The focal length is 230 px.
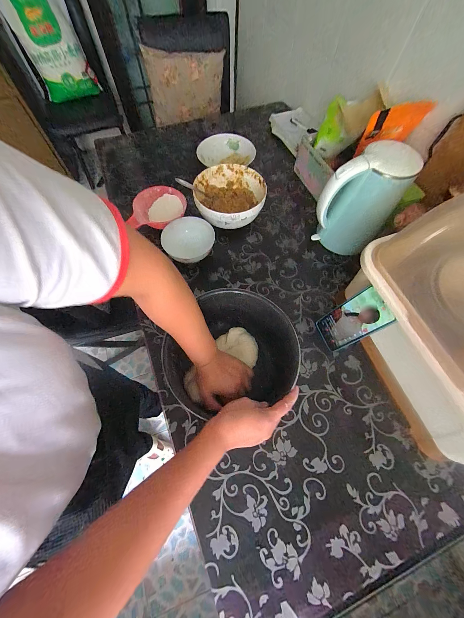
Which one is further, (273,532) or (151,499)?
(273,532)

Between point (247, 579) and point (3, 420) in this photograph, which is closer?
point (3, 420)

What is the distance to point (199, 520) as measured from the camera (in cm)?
42.0

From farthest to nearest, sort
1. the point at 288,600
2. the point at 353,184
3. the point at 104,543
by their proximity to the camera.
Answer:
the point at 353,184 → the point at 288,600 → the point at 104,543

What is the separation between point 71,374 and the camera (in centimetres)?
22.4

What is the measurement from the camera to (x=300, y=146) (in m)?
0.806

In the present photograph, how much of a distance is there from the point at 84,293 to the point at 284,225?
679 mm

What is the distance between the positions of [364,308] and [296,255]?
28.2 cm

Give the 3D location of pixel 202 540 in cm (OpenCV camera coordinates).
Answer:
(-5.6, 42.0, 41.1)

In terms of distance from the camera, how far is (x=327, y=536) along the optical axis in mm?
423

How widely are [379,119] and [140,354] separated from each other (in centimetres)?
141.7

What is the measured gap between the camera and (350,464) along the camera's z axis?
47.0 centimetres

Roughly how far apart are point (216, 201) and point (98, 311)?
1.933 feet

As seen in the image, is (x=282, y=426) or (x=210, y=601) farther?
(x=210, y=601)

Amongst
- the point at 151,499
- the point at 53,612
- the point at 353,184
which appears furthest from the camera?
the point at 353,184

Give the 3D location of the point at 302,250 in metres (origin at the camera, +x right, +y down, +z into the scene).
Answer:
(0.212, -0.180, 0.699)

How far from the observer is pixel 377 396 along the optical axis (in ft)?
1.723

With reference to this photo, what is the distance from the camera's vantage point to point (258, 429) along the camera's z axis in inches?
12.94

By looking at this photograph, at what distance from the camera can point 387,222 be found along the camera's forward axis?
600 millimetres

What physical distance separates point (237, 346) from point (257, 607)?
1.428 ft

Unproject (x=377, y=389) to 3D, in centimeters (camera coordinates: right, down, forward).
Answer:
(32.7, 18.2, 53.0)

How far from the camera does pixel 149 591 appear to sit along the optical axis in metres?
1.005

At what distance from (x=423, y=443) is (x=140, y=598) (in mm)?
1362
